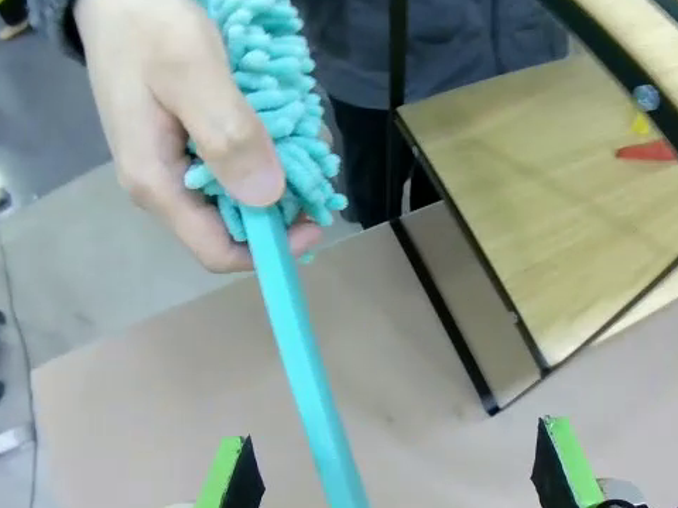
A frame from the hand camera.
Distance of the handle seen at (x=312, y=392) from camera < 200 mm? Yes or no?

yes

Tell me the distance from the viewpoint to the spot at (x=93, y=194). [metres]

1.658 m.

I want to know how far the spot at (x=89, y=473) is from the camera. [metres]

Maybe 0.397 m.

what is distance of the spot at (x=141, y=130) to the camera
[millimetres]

181 mm.

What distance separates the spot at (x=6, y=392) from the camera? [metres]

Depth: 1.349 m.

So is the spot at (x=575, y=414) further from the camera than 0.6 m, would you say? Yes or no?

no

